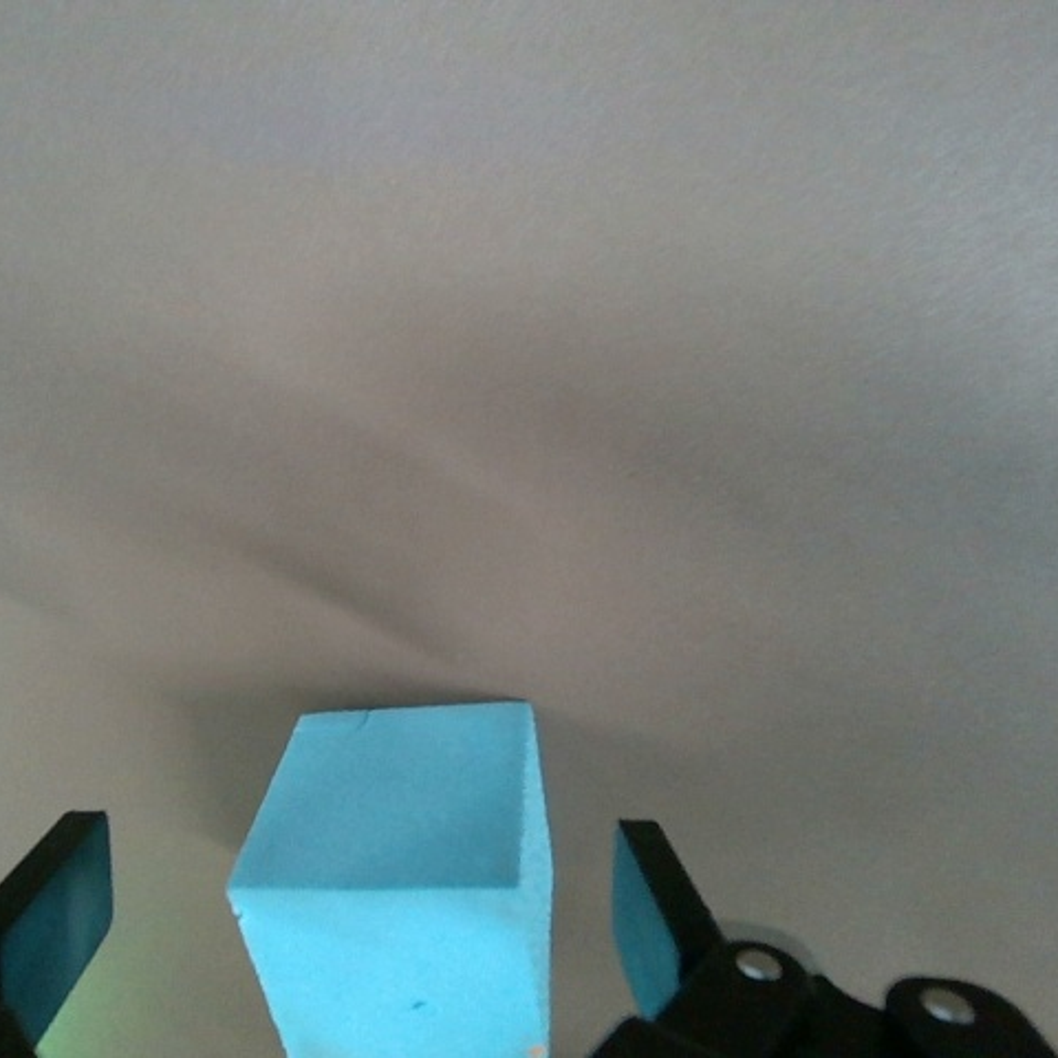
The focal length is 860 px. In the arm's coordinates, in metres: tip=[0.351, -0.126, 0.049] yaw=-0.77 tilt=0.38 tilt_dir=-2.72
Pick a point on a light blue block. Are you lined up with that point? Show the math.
Light blue block: at (400, 882)
Going straight down, the gripper lands at: (408, 684)
Gap right in the image ~ 0.006 m
Gap up in the image ~ -0.009 m
Image right, in the arm's axes = (cos(yaw), sin(yaw)) = (cos(-0.77), sin(-0.77)) = (0.718, -0.696)
Image up, in the arm's axes = (-sin(yaw), cos(yaw)) = (0.696, 0.718)
Move = gap right * image right + gap up * image up = 0.006 * (0.718, -0.696) + (-0.009) * (0.696, 0.718) = (-0.002, -0.011) m
Target = tip + move = (0.351, -0.126) + (-0.002, -0.011) = (0.349, -0.137) m
Length of the move = sqrt((-0.002)**2 + (-0.011)**2) = 0.011 m
Lined up (within 0.02 m)? 0.011 < 0.02, so yes
